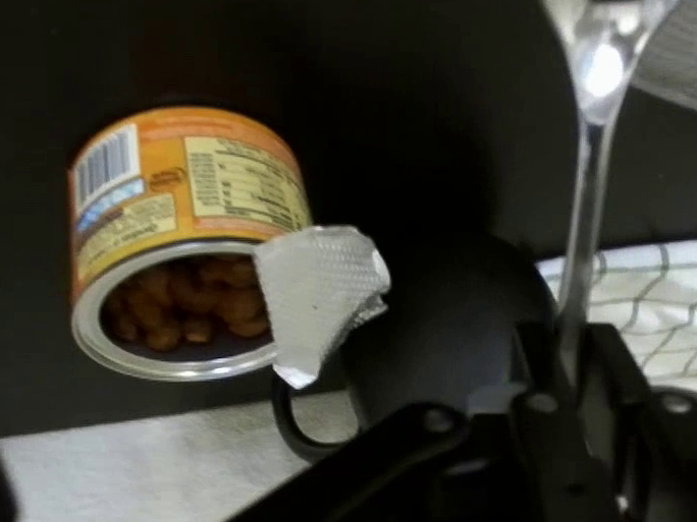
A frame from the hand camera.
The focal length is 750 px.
Check if the point at (556, 336) is closer to camera than the point at (126, 5). Yes.
Say the depth of the point at (205, 390). Answer in millimetres. Digits only. 439
How far is the open orange-labelled can located at (186, 177) away from the point at (114, 181)? Answer in millimetres. Digits only. 24
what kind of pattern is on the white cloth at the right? it has a grid of thin dark lines.
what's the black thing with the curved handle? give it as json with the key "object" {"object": "mug"}
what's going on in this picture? a gripper is holding a shiny utensil over a dark surface, with an open can of nuts or something similar, a black mug and some cloths around.
What's the distance from my viewpoint to the open orange-labelled can located at (186, 177)? Answer in millimetres. Digits only. 245
